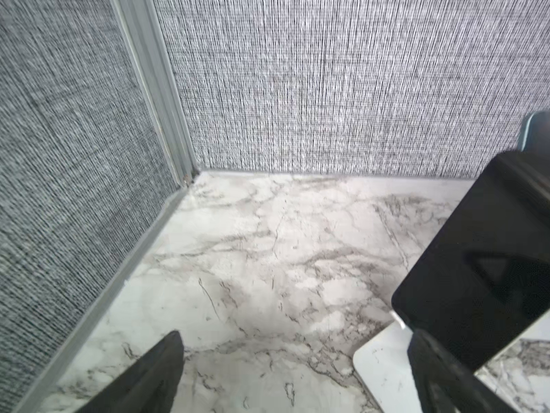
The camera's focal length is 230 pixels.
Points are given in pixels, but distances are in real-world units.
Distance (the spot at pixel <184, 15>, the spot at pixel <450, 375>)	50.8 cm
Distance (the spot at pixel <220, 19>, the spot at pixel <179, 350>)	44.7 cm
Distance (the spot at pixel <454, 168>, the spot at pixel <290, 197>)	36.0 cm
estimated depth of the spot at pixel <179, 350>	9.3 cm
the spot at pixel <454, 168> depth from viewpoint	45.8 cm
